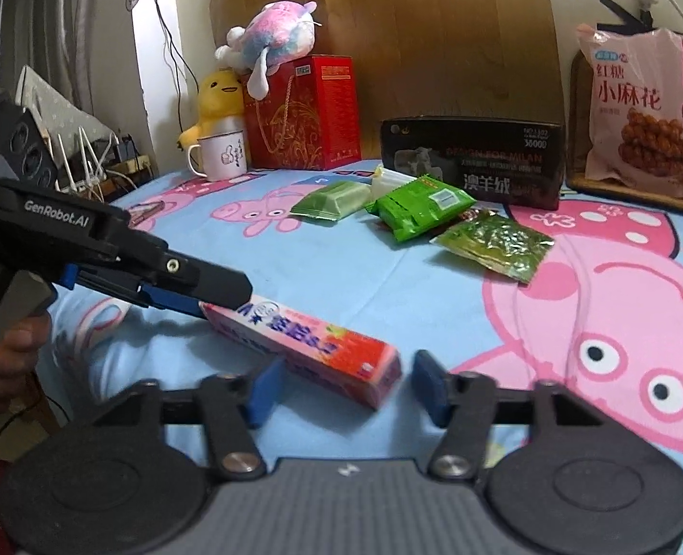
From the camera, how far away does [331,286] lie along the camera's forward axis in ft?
0.78

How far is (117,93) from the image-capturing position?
798 millimetres

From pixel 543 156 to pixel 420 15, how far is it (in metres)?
0.37

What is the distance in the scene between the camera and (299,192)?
1.478 ft

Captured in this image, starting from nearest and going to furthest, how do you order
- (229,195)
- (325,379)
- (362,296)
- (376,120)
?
(325,379), (362,296), (229,195), (376,120)

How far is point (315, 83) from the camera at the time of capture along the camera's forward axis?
51.0 cm

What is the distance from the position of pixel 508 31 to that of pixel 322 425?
0.57 m

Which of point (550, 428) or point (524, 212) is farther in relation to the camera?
point (524, 212)

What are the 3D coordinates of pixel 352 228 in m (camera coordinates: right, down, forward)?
(0.010, -0.044, 0.319)

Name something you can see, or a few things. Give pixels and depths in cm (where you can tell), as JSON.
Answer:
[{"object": "black box", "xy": [475, 158], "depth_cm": 33.2}, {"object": "mug", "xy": [217, 156], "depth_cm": 59.3}, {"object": "large pink snack bag", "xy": [652, 111]}, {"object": "red gift box", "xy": [307, 111], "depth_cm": 54.5}]

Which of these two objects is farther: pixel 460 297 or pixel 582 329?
pixel 460 297

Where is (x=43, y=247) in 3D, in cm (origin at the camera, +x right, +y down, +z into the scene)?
(-12.5, -1.2, 11.3)

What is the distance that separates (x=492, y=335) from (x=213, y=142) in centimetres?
57.7

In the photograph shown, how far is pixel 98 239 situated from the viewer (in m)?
0.11

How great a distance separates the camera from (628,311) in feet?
0.53

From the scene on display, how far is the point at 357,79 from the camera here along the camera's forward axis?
0.59m

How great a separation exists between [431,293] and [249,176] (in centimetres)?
48.4

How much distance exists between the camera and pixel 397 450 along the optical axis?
127mm
